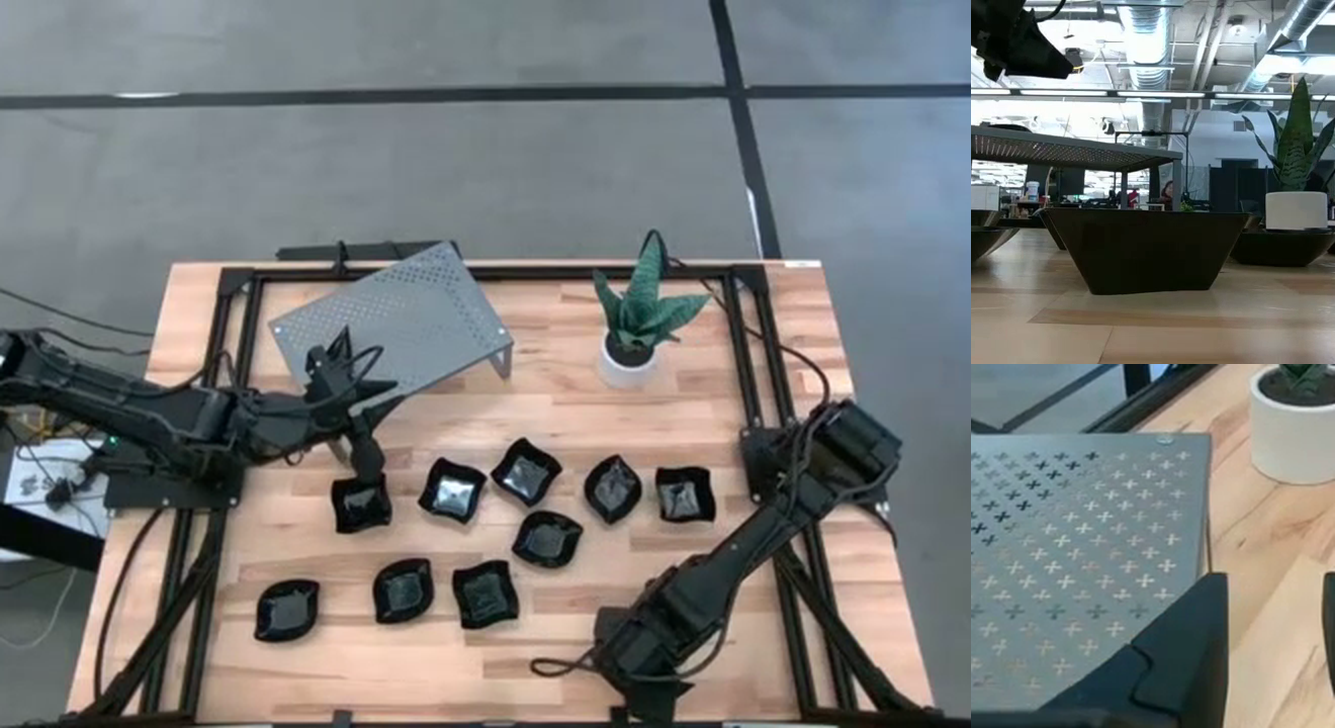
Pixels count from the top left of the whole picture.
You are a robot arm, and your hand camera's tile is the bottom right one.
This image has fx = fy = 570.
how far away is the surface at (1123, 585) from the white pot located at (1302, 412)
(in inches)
Close to 10.8 inches.
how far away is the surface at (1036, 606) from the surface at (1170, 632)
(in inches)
Close to 5.9 inches.
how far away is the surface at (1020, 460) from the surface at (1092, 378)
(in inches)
Close to 100.3 inches.
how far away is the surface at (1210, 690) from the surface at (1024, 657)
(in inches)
Close to 5.4 inches.
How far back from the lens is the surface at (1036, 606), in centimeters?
Roughly 22.1 centimeters from the viewpoint.
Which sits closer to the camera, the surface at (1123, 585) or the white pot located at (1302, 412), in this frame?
The surface at (1123, 585) sits closer.
